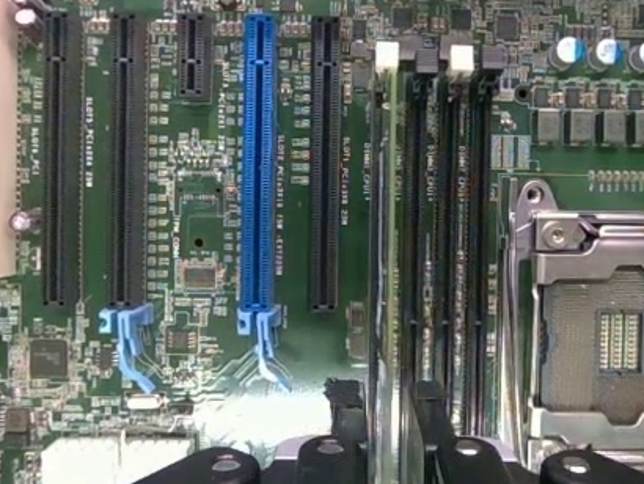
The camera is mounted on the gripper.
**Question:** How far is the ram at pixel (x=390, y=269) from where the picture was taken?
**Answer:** 19.6 cm

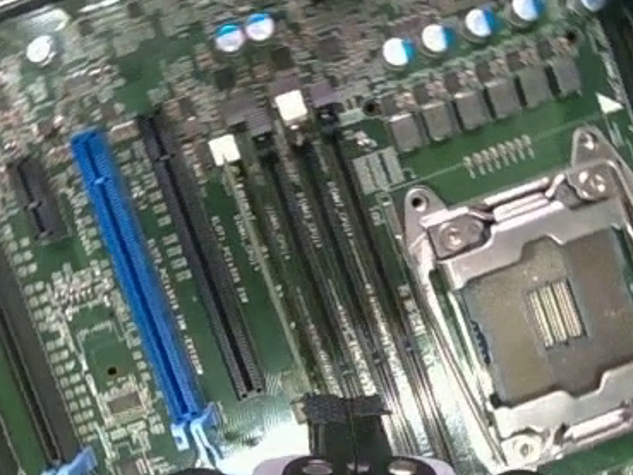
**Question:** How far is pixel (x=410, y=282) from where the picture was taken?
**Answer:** 21.1 cm

